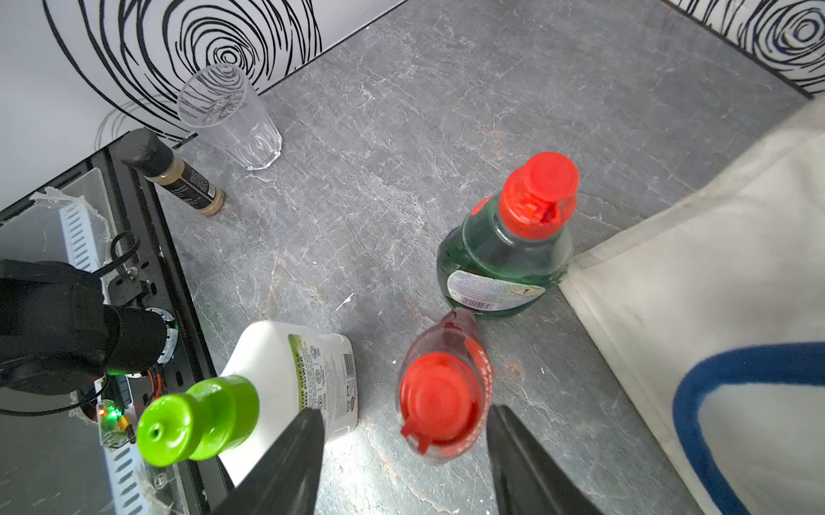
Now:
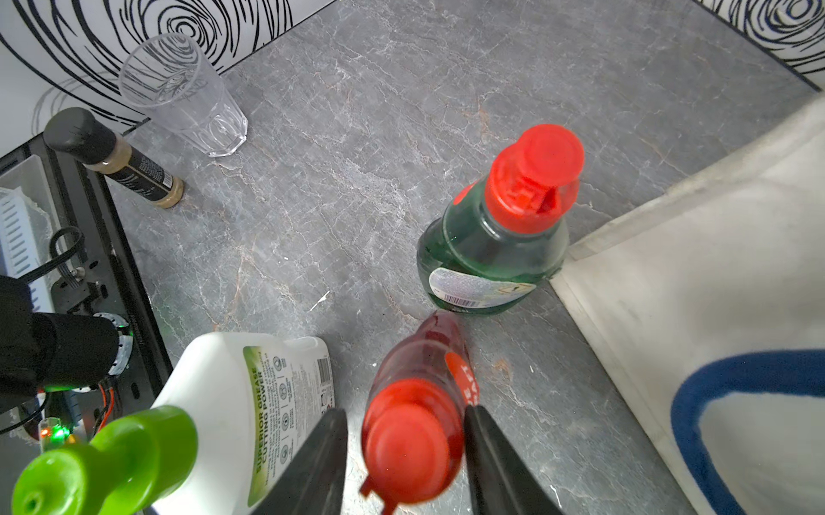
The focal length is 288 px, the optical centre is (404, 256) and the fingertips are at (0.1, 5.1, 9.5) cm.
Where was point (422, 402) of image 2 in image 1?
[449, 366]
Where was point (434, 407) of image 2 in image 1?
[460, 371]
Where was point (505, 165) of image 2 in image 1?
[515, 183]
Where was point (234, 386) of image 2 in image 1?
[283, 365]
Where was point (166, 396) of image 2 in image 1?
[232, 369]
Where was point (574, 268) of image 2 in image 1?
[582, 276]
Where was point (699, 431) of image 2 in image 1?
[699, 426]
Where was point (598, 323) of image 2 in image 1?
[606, 328]
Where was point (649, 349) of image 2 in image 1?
[653, 351]
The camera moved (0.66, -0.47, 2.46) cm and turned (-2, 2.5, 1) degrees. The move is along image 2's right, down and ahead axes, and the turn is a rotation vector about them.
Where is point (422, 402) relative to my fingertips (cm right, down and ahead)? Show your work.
In image 1: (449, 366)
Lens distortion: small
Without the rotation = (449, 366) rotated by (2, -2.5, -1) degrees = (438, 353)
Parallax in y = 353 - 402 = -49 px
Pixels from centre = 353 - 256 = 97 px
Depth = (focal length · move down - pixels from centre · move ahead) / parallax = (288 · (-0.47) - 97 · 2.46) / (-49) = (-135.36 - 238.62) / (-49) = -373.98 / (-49) = 7.6 cm
Right of the camera ≈ 0.5 cm
Down from the camera ≈ 3.6 cm
Offset = (right, down, depth) - fingertips = (0.5, 3.6, 7.6) - (0.1, 5.1, 9.5) = (0.4, -1.5, -1.9) cm
Is that point where the fingertips would close? no
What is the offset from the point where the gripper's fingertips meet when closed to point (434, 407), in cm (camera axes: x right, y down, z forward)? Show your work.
In image 1: (460, 371)
Lens distortion: small
Without the rotation = (460, 371) rotated by (2, -2.5, -1) degrees = (448, 358)
Parallax in y = 358 - 407 = -49 px
Pixels from centre = 358 - 256 = 102 px
Depth = (focal length · move down - pixels from centre · move ahead) / parallax = (288 · (-0.47) - 102 · 2.46) / (-49) = (-135.36 - 250.92) / (-49) = -386.28 / (-49) = 7.9 cm
Right of the camera ≈ 0.8 cm
Down from the camera ≈ 3.9 cm
Offset = (right, down, depth) - fingertips = (0.8, 3.9, 7.9) - (0.1, 5.1, 9.5) = (0.7, -1.2, -1.6) cm
Is that point where the fingertips would close? no
